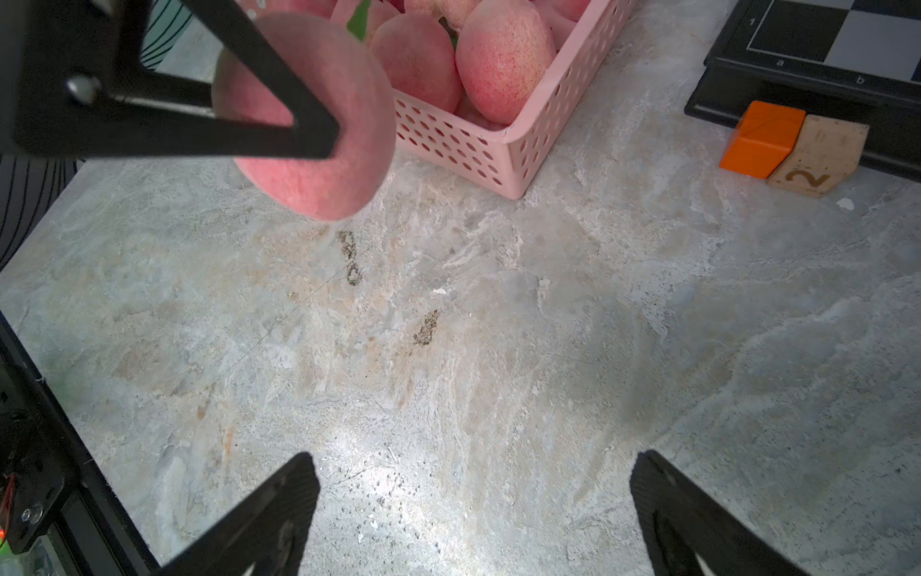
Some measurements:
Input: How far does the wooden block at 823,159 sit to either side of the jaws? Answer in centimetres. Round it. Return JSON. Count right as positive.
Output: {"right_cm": 20}
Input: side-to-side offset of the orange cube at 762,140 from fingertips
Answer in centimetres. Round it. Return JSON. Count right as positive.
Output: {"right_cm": 18}
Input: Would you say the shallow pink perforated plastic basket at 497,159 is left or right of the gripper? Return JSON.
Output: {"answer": "right"}
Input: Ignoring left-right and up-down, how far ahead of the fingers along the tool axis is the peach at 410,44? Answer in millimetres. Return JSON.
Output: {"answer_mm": 219}
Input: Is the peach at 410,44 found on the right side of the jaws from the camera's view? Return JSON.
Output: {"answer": false}
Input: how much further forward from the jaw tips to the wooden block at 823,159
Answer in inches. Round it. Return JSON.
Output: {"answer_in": 5}
